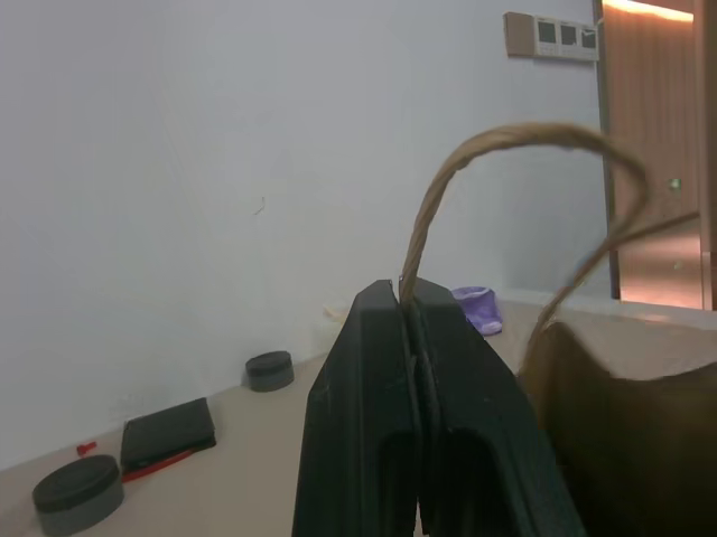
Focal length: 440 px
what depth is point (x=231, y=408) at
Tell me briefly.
Around 58.5 cm.
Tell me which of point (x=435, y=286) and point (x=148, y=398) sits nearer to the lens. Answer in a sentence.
Point (x=435, y=286) is nearer.
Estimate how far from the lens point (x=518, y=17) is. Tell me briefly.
Roughly 94.4 cm from the viewpoint.
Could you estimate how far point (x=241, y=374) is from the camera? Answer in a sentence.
I'd estimate 66.3 cm.
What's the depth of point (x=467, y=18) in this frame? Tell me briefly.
Close to 88.0 cm.
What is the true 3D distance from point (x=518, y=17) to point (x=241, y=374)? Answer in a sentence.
My estimate is 92.5 cm.
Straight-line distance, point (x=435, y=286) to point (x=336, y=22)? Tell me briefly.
~80.1 cm
